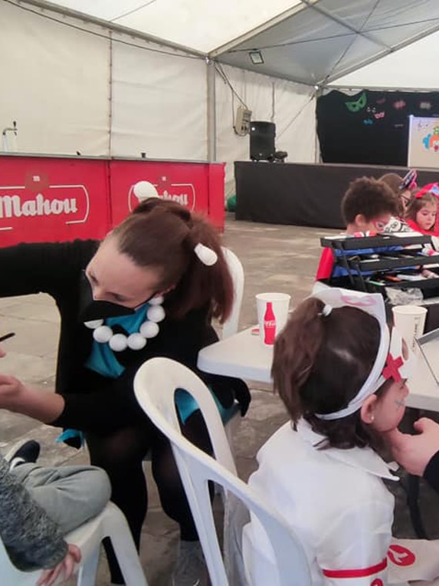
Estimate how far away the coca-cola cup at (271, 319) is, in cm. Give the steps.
Opposite edges: (271, 292), (271, 346)
Actual size ~ 14.7 cm
Size in pixels = 346 - 292 = 54 px
Focal length ~ 600 px
Distance = focal length * actual size / size in pixels = 600 * 14.7 / 54 = 163.3 cm
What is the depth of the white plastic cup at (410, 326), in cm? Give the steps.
Opposite edges: (409, 304), (409, 348)
Actual size ~ 10.9 cm
Size in pixels = 348 - 304 = 44 px
Distance = focal length * actual size / size in pixels = 600 * 10.9 / 44 = 148.6 cm
